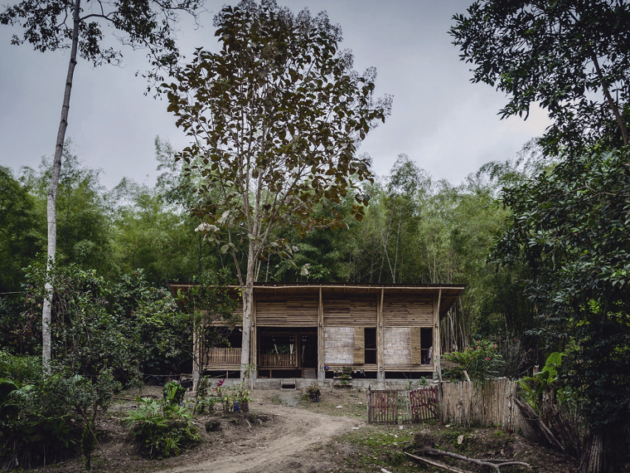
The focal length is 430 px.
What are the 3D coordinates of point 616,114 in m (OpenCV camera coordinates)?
(4.47, -1.80, 6.40)

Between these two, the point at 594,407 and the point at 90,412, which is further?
the point at 90,412

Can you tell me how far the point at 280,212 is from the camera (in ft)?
33.2

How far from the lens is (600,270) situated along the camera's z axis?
4652mm

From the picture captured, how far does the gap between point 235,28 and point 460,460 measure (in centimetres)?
887

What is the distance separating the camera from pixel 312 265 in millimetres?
19938

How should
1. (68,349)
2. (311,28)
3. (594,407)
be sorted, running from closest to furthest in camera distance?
(594,407) → (68,349) → (311,28)

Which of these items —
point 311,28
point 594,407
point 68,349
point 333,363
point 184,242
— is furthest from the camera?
point 184,242

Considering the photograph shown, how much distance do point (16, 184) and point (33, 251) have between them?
96.0 inches

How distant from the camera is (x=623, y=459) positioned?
5520 mm

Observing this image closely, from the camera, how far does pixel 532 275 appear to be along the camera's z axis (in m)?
6.86

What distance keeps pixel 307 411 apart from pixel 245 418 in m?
3.30

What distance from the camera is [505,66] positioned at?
7.56 m

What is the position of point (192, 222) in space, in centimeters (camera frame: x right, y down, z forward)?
(-558, -62, 1969)

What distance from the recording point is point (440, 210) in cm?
2077

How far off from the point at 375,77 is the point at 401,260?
14140 millimetres

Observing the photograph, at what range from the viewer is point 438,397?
374 inches

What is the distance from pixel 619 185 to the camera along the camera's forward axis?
15.6ft

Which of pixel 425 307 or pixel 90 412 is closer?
pixel 90 412

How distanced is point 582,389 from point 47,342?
827cm

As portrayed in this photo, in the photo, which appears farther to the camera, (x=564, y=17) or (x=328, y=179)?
(x=328, y=179)

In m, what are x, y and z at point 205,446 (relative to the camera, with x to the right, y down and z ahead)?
(-1.95, 3.76, 7.71)

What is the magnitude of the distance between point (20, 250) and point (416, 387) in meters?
15.0
